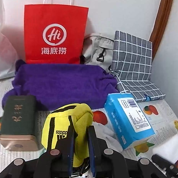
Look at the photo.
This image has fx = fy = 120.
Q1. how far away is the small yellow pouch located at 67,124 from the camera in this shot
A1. Approx. 10.9cm.

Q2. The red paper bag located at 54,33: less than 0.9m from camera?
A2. Yes.

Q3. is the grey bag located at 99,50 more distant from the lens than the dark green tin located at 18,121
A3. Yes.

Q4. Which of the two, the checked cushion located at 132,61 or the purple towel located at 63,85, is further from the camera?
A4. The checked cushion.

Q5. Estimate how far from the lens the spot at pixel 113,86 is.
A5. Approx. 42.0cm.

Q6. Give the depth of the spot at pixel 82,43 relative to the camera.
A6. Approx. 44.6cm.

